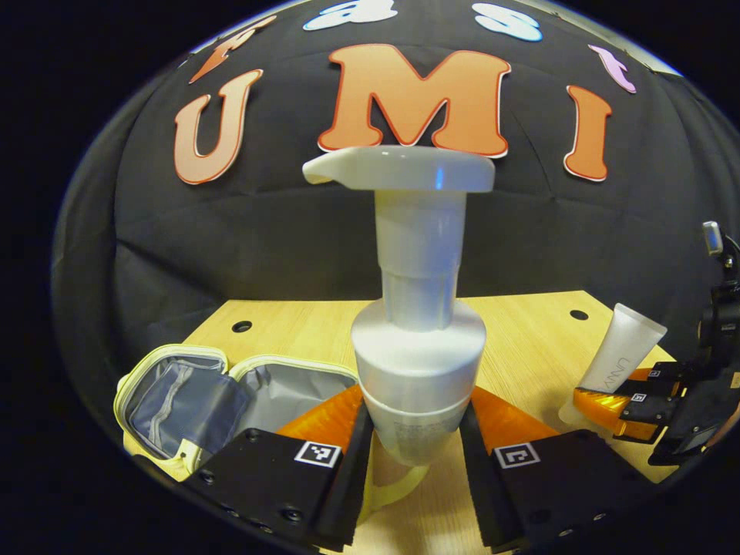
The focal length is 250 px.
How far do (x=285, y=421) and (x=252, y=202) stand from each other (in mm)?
494

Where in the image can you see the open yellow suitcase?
[179, 393]

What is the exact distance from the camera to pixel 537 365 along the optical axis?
0.335 meters

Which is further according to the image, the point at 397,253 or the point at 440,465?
the point at 440,465

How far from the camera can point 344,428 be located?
0.089m

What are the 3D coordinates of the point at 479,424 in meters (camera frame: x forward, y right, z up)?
(0.083, 0.045, -0.075)

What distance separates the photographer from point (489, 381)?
331 millimetres

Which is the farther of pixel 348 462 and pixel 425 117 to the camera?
pixel 425 117

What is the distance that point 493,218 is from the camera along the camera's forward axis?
1.575ft

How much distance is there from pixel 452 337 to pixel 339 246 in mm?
493

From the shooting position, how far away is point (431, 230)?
6.1 centimetres

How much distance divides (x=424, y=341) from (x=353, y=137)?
1.542 ft

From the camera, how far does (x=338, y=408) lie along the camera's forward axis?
10.9 cm

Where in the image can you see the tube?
(618, 362)

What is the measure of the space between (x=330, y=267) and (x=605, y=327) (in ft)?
2.294

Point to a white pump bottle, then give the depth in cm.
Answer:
[417, 307], 7.3 cm

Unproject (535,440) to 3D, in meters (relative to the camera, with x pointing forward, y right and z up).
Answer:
(0.054, 0.055, -0.067)

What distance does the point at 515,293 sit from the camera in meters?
0.562

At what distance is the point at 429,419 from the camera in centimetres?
8.2

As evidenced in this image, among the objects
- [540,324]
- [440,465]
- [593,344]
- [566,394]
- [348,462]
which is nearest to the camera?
[348,462]
